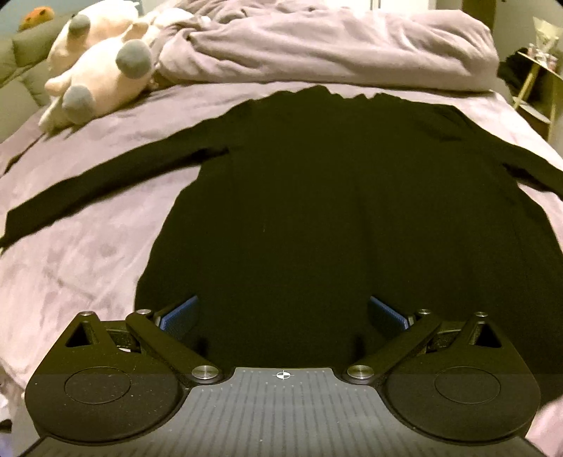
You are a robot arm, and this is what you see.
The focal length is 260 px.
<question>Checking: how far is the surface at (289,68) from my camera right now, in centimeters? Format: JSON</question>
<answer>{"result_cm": 51.3}</answer>
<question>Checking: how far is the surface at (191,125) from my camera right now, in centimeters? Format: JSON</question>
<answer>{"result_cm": 41.8}</answer>
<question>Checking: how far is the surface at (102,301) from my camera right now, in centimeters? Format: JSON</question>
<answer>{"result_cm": 21.1}</answer>
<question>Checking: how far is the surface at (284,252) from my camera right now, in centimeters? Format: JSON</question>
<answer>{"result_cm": 21.6}</answer>
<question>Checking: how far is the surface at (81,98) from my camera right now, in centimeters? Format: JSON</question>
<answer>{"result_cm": 45.0}</answer>
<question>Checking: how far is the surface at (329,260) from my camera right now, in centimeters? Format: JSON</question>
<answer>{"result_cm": 20.9}</answer>
